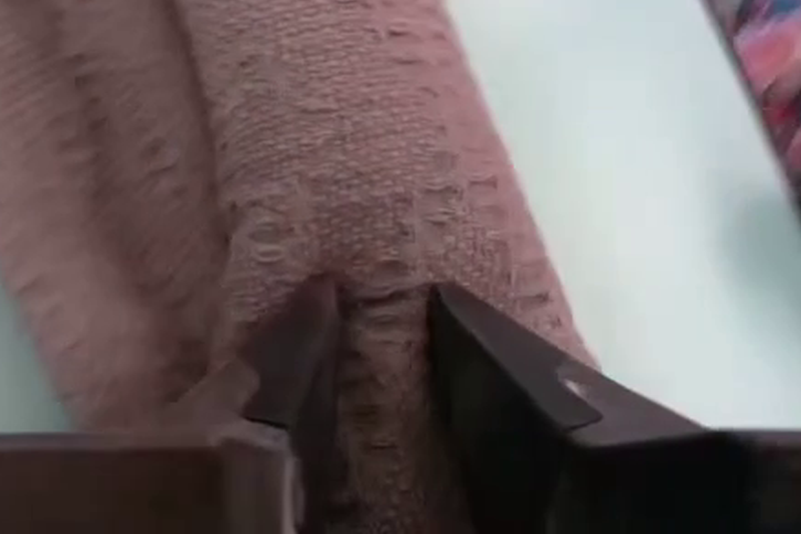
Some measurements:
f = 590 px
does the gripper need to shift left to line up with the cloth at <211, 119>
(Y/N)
Y
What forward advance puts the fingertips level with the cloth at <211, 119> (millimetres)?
About 21 millimetres
